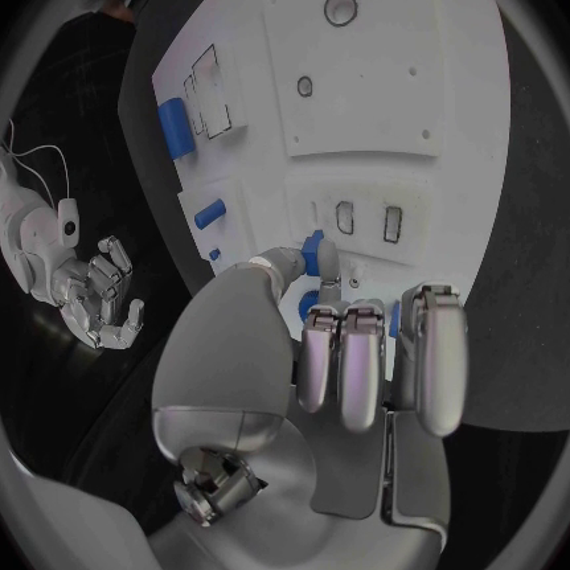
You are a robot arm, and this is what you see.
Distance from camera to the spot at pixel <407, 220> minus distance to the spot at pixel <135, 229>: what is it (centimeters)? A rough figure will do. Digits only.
-64
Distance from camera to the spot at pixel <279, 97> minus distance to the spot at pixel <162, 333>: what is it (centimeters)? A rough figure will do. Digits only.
-93
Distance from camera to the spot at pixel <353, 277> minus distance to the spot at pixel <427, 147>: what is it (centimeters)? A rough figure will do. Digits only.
8
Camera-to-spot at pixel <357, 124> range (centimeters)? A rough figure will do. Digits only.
9
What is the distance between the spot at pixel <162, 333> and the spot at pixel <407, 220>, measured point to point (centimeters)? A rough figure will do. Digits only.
135
